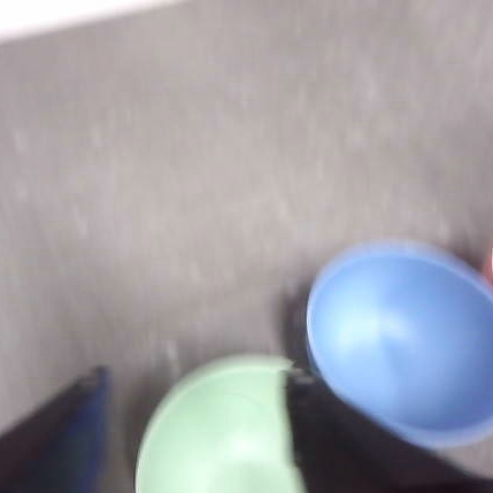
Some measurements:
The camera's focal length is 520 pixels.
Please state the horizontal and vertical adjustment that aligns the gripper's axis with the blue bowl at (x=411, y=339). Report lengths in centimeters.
Aligning the claw with the blue bowl at (x=411, y=339) in gripper coordinates takes 18.0 cm to the right and 13.1 cm down.
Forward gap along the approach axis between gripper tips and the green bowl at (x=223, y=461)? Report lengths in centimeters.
19.5 cm ahead.
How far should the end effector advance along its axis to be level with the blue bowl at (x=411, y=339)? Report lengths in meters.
Roughly 0.277 m.
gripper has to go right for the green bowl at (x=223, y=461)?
Yes
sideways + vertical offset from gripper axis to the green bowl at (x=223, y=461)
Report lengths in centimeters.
To center the green bowl at (x=223, y=461) on the tool axis, the gripper moves 2.0 cm to the right and 18.8 cm down.
